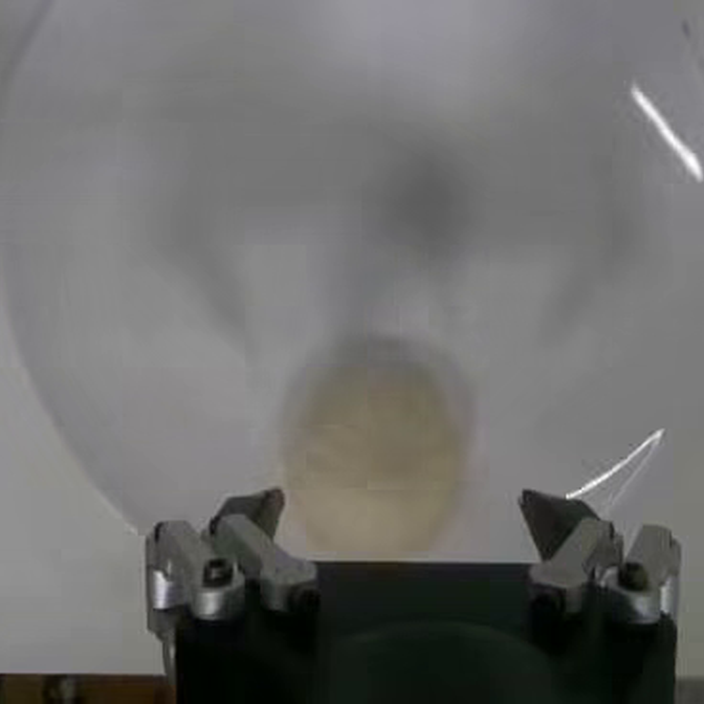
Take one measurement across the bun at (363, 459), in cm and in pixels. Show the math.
Real size: about 8.7 cm
Endpoints: (284, 459), (463, 459)
Apparent size = 463 - 284 = 179 px
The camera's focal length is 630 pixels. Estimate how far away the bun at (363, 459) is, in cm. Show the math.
Distance = focal length * real size / apparent size = 630 * 8.7 / 179 = 30.6 cm
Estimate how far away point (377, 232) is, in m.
0.284
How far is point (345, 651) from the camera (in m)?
0.134
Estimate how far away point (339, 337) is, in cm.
28.8
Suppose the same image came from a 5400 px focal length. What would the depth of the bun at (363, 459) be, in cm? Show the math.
Distance = focal length * real size / apparent size = 5400 * 8.7 / 179 = 262.5 cm
